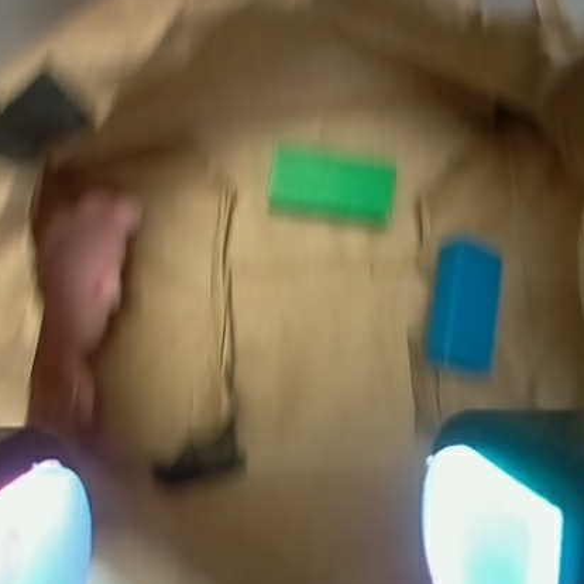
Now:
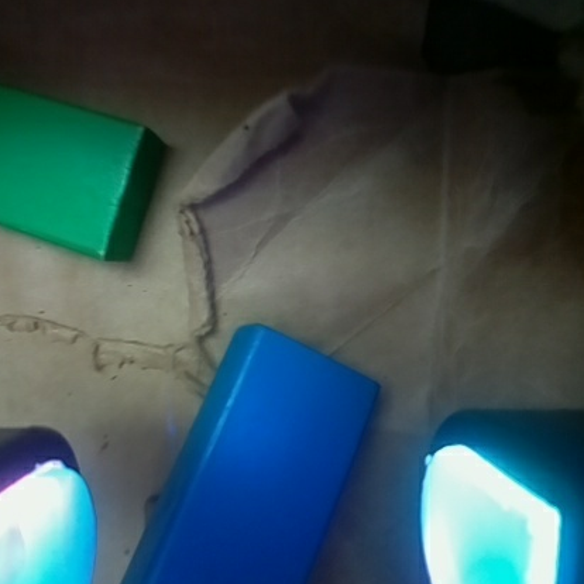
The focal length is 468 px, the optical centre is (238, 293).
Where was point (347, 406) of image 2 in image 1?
[497, 260]
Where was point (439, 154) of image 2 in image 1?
[509, 159]
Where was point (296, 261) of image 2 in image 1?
[459, 210]
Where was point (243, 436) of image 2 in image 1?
[467, 272]
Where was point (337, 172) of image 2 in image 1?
[470, 171]
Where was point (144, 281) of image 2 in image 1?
[392, 229]
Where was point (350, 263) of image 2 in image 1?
[481, 208]
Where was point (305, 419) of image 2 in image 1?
[485, 265]
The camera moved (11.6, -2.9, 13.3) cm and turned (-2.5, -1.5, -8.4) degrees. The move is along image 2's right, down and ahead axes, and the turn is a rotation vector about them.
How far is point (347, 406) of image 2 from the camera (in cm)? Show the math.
Match in image 1: (497, 260)
Lens distortion: too large to triangulate
Depth by eye ≈ 9.1 cm
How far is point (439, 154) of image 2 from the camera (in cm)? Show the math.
Match in image 1: (509, 159)
Lens distortion: too large to triangulate
Depth by eye ≈ 10.0 cm
